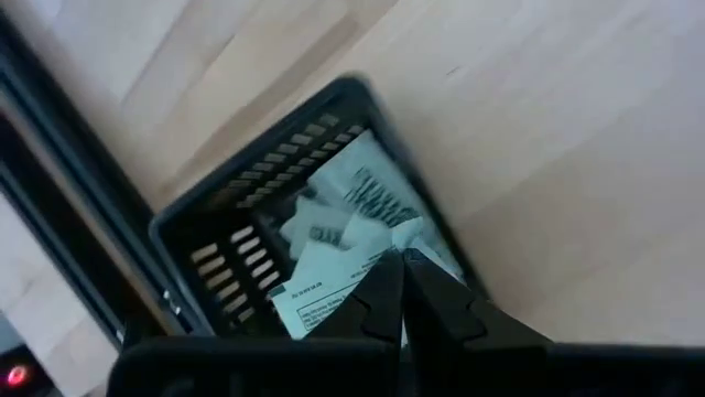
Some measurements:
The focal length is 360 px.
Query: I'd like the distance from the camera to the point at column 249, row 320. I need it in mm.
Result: Approximately 170 mm.
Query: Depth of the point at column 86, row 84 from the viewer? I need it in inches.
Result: Approximately 8.6 in.
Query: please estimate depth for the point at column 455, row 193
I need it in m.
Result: Approximately 0.164 m.
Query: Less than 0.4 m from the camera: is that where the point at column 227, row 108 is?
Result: Yes.
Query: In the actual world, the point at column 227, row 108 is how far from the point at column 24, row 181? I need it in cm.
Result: Approximately 16.0 cm.
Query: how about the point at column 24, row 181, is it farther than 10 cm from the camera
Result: Yes.
